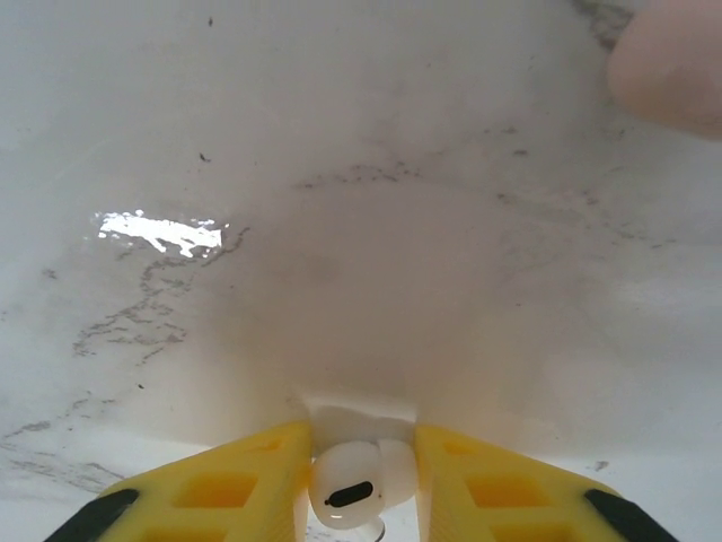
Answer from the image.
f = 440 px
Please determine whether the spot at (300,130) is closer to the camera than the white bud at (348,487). Yes.
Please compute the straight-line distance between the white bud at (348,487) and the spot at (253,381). ~2.7 cm.
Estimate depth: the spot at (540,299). ~7.4 cm.
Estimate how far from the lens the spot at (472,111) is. ~5.9 cm.
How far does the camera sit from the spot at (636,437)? ~9.0 cm.
